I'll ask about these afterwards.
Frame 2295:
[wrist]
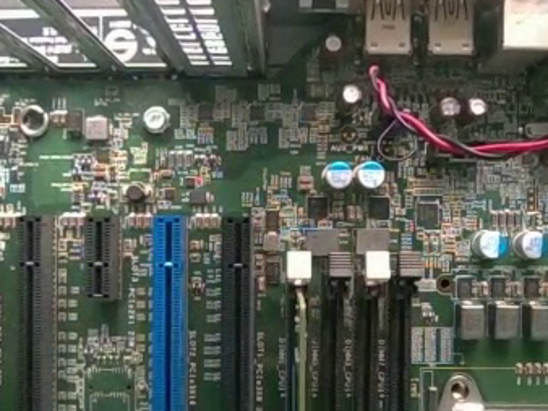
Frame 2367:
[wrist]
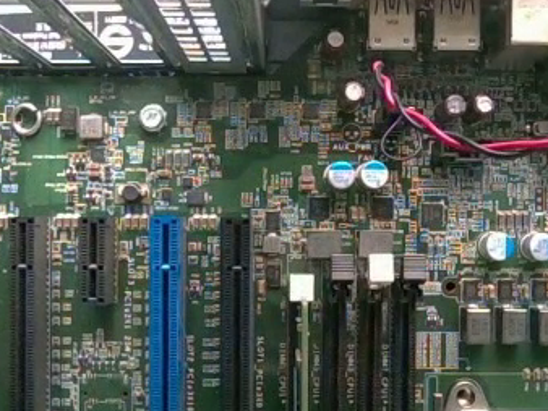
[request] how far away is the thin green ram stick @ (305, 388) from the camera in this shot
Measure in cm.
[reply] 18.6 cm.
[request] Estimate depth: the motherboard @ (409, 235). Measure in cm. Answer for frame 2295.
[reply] 19.8 cm.
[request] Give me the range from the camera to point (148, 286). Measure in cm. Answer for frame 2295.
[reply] 19.9 cm.
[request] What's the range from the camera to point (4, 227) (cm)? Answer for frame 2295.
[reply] 20.1 cm.
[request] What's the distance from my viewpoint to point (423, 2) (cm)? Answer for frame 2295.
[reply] 18.6 cm.
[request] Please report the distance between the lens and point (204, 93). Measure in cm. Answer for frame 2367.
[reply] 19.5 cm.
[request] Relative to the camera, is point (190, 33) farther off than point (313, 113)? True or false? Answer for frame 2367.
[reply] False.
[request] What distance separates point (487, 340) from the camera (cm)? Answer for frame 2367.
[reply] 18.5 cm.
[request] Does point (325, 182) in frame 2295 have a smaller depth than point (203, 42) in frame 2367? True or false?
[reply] False.
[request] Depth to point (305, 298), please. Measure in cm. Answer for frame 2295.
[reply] 19.5 cm.
